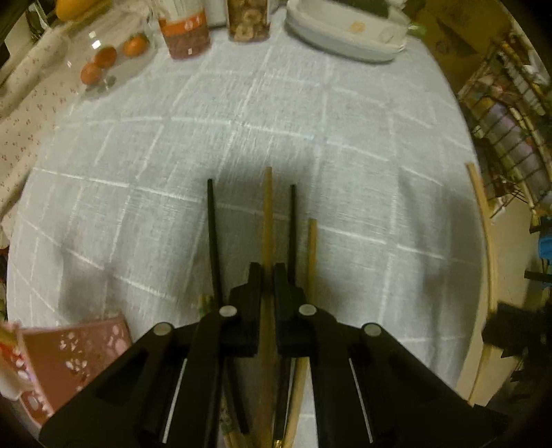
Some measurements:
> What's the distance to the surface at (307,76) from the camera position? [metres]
0.183
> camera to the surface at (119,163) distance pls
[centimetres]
15.6
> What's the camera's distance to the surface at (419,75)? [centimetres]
19.7
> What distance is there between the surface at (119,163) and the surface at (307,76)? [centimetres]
20.4
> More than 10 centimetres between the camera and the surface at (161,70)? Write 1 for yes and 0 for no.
1
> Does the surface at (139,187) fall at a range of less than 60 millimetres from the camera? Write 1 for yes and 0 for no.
0
